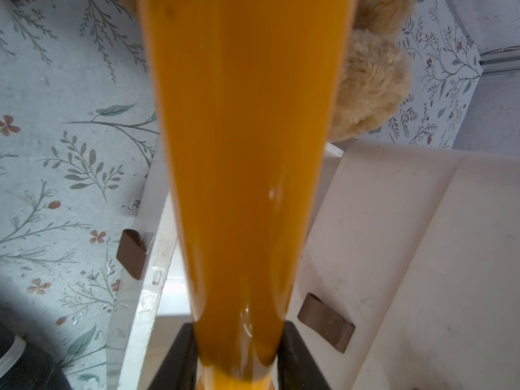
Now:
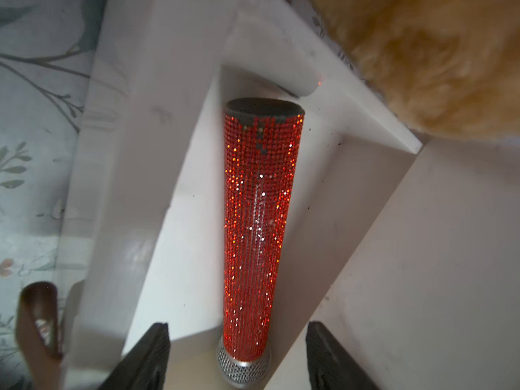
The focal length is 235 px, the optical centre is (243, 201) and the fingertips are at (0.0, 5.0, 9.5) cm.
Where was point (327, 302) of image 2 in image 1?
[301, 260]
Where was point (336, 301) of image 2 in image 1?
[306, 257]
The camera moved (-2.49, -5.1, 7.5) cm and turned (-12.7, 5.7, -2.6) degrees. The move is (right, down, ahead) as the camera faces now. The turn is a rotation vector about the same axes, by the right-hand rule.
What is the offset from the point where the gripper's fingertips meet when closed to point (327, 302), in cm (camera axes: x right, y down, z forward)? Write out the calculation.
Same point in image 1: (301, 260)
Lens distortion: small
Without the rotation = (301, 260) rotated by (12.7, -5.7, 2.6) degrees = (274, 208)
Parallax in y = 208 − 302 = -94 px
Pixels from centre = 208 − 201 = 7 px
Depth = (focal length × move down − pixels from centre × move ahead) / parallax = (235 × (-5.1) − 7 × 7.5) / (-94) = (-1198.5 − 52.5) / (-94) = -1251 / (-94) = 13.3 cm
Right of the camera ≈ 4.8 cm
Down from the camera ≈ 5.4 cm
From the fingertips = (right, down, depth) − fingertips = (4.8, 5.4, 13.3) − (0.0, 5.0, 9.5) = (4.8, 0.4, 3.8) cm
Between the fingers? no
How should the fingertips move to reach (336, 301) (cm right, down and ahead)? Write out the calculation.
Same point in image 1: (306, 257)
Lens distortion: small
Without the rotation = (306, 257) rotated by (12.7, -5.7, 2.6) degrees = (279, 205)
Parallax in y = 205 − 301 = -96 px
Pixels from centre = 205 − 201 = 4 px
Depth = (focal length × move down − pixels from centre × move ahead) / parallax = (235 × (-5.1) − 4 × 7.5) / (-96) = (-1198.5 − 30) / (-96) = -1228.5 / (-96) = 12.8 cm
Right of the camera ≈ 5.1 cm
Down from the camera ≈ 5.1 cm
From the fingertips = (right, down, depth) − fingertips = (5.1, 5.1, 12.8) − (0.0, 5.0, 9.5) = (5.1, 0.1, 3.3) cm
Between the fingers? no
